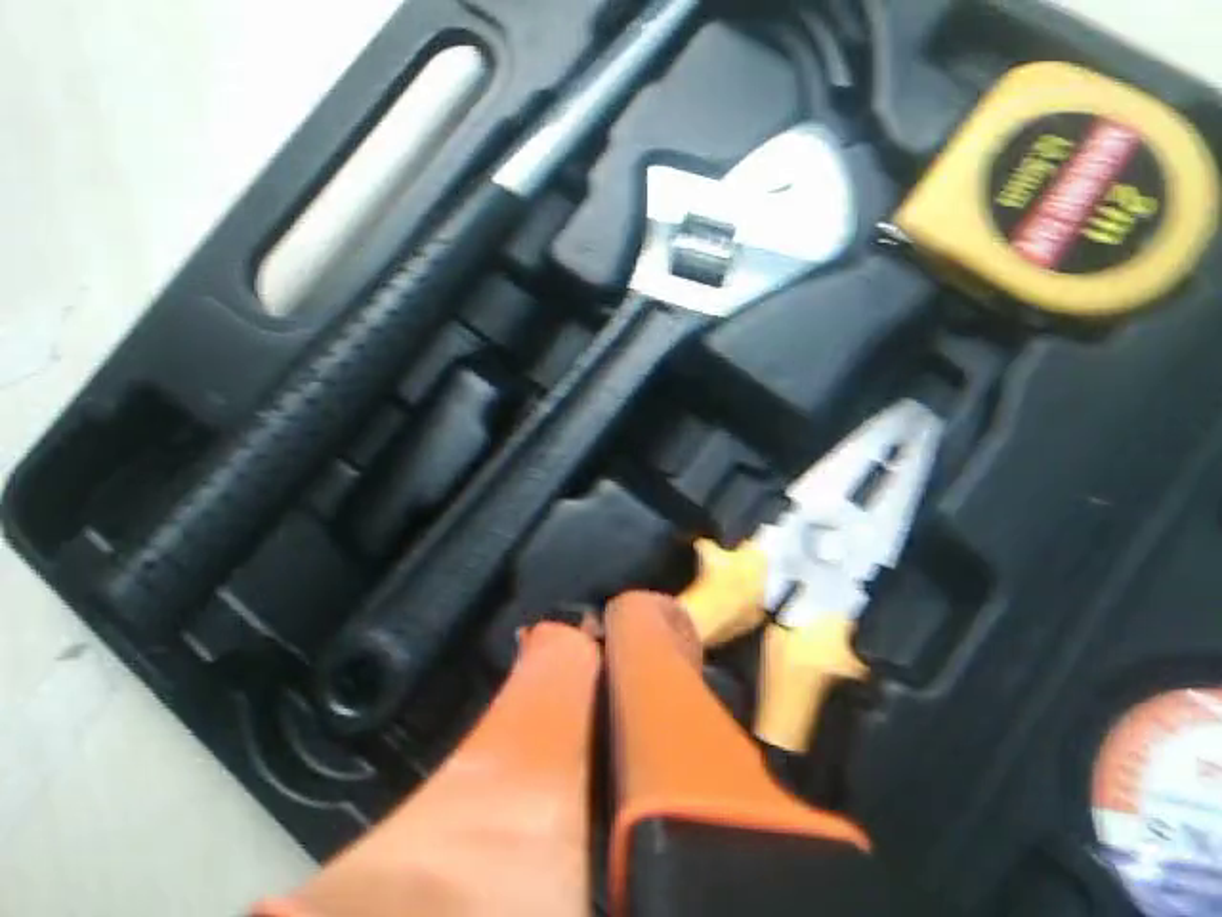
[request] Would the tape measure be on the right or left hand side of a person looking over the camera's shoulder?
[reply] Right
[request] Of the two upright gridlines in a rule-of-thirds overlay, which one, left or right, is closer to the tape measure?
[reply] Right
